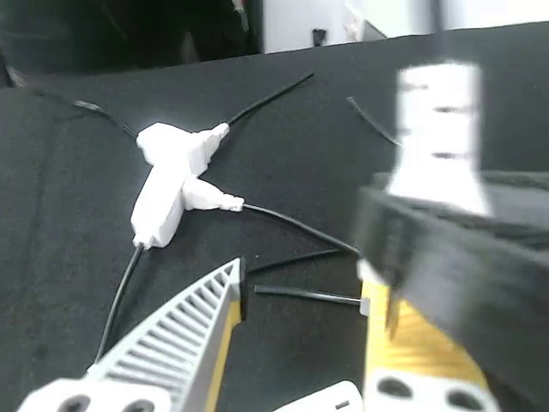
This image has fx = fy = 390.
[INFO] depth order the surface at column 255, row 74 vs the surface at column 158, row 351 - farther: The surface at column 255, row 74.
[INFO] the surface at column 159, row 372 range from camera: 3.1 inches.
[INFO] range to the surface at column 477, row 144: 12.6 inches.
[INFO] the surface at column 365, row 56 camera range: 16.6 inches.
[INFO] the surface at column 373, row 319 depth: 3.7 inches.
[INFO] the surface at column 158, row 351–the surface at column 373, row 319 distance: 2.0 inches.
[INFO] camera depth of the surface at column 237, row 91: 14.8 inches.
